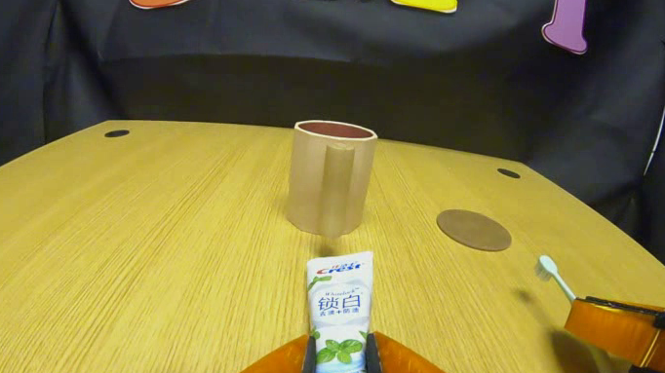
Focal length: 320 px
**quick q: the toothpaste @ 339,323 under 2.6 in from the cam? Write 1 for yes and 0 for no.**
0

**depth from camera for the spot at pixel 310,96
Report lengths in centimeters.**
55.7 cm

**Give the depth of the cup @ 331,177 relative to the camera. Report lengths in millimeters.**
211 mm

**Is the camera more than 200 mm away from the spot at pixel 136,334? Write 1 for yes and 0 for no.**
0

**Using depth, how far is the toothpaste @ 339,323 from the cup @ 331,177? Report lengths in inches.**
4.3 in

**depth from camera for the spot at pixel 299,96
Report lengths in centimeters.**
55.8 cm

